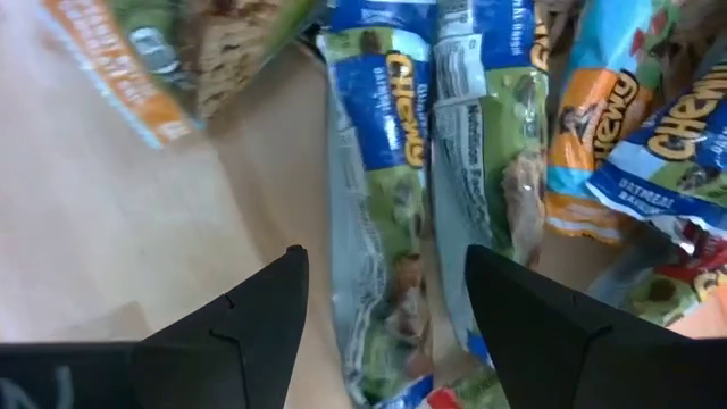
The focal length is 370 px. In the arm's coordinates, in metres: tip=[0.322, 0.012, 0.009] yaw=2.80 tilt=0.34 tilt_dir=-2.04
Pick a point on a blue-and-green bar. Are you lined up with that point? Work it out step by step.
Blue-and-green bar: pixel (382, 205)
Where the gripper would land: (397, 265)
Offset right in the image ~ -0.005 m
Offset up in the image ~ 0.017 m
Image right, in the arm's axes = (cos(yaw), sin(yaw)) = (cos(2.80), sin(2.80)) = (-0.942, 0.335)
Image up, in the arm's axes = (-sin(yaw), cos(yaw)) = (-0.335, -0.942)
Move = offset right * image right + offset up * image up = -0.005 * (-0.942, 0.335) + 0.017 * (-0.335, -0.942) = (-0.001, -0.018) m
New position = tip + move = (0.322, 0.012) + (-0.001, -0.018) = (0.321, -0.006) m
Length of the move = sqrt((-0.001)**2 + (-0.018)**2) = 0.018 m
Lined up (within 0.02 m)? 0.018 < 0.02, so yes
